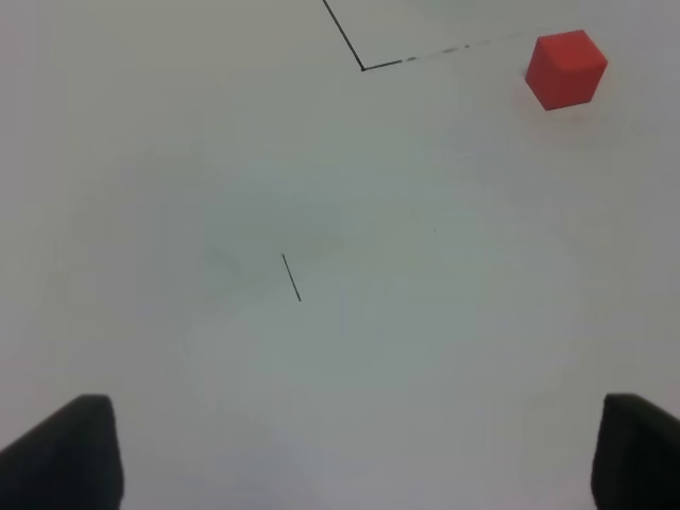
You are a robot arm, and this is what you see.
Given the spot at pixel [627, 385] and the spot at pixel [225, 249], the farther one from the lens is the spot at pixel [225, 249].
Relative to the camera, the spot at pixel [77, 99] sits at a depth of 0.51 m.
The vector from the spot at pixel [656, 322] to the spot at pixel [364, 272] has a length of 0.18 m.
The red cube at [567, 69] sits 0.48 m from the camera.
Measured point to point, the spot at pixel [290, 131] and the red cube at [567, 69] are 0.21 m apart.
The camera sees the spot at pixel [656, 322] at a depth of 0.39 m.
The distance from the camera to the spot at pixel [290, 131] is 0.49 m.
